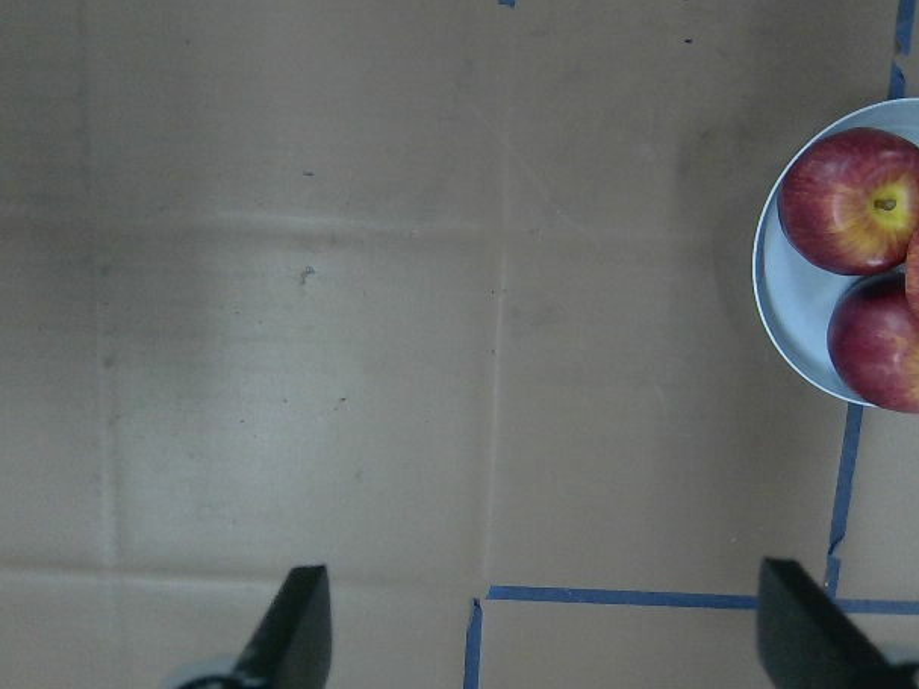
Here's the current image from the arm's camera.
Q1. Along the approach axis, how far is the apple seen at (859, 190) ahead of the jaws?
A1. 20.8 cm.

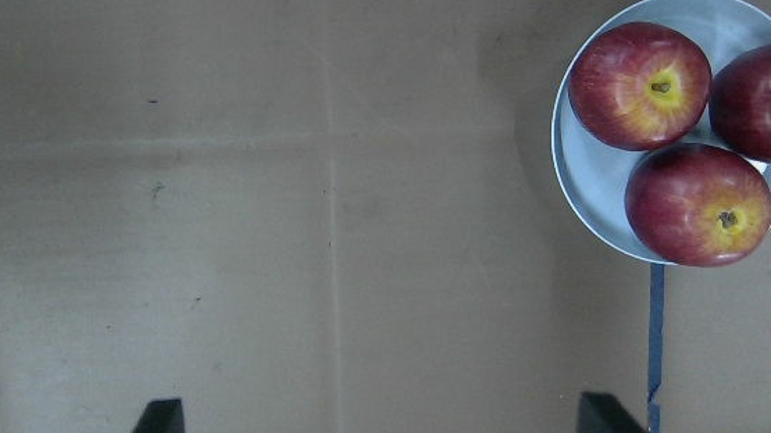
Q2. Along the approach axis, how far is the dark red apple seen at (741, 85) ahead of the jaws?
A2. 24.4 cm.

